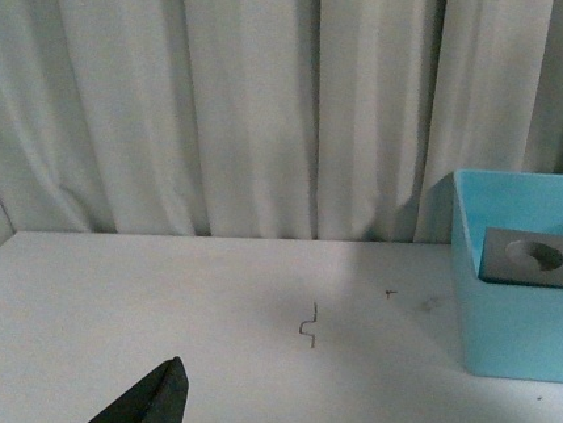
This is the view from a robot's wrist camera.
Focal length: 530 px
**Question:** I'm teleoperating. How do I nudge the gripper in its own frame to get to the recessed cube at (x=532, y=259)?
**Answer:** right by 170 millimetres, down by 178 millimetres, forward by 342 millimetres

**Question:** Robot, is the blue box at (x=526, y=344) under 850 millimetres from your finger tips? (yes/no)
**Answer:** yes

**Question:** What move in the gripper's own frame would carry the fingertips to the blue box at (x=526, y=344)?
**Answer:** right by 148 millimetres, down by 215 millimetres, forward by 264 millimetres

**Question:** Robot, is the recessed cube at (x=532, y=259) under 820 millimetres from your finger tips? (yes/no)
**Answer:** yes

